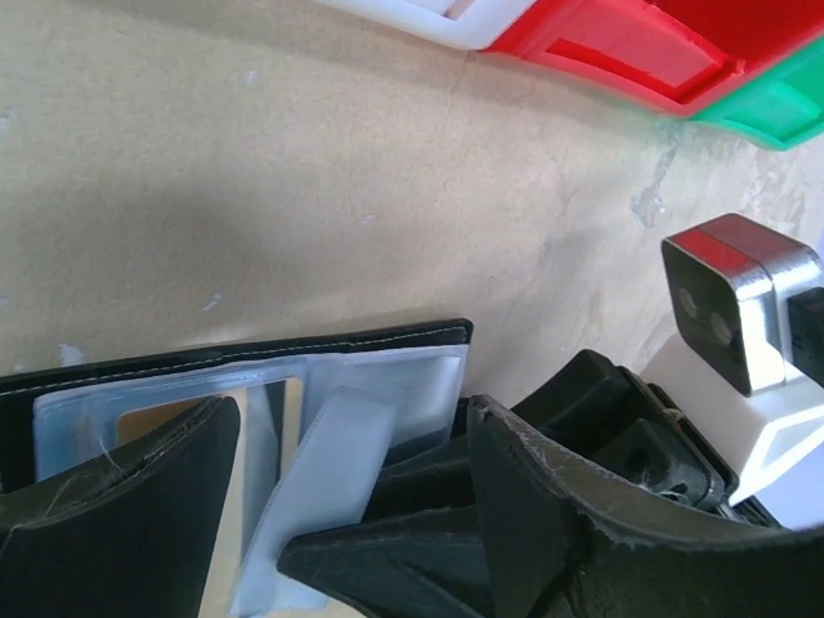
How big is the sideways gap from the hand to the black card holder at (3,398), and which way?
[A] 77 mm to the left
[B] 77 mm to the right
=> A
